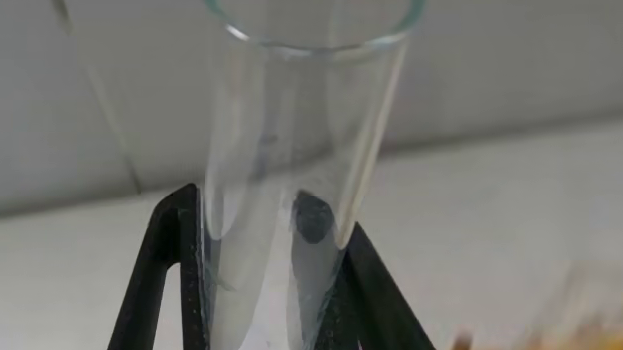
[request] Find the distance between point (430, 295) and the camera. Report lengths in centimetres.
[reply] ~40.8 centimetres
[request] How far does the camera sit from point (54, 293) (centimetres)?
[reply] ~41.9 centimetres
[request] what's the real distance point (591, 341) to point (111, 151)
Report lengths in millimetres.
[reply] ~306 millimetres
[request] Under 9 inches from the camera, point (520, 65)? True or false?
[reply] false
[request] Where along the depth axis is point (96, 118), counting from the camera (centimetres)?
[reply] ~40.9 centimetres
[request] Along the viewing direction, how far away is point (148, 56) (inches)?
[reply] ~14.9 inches
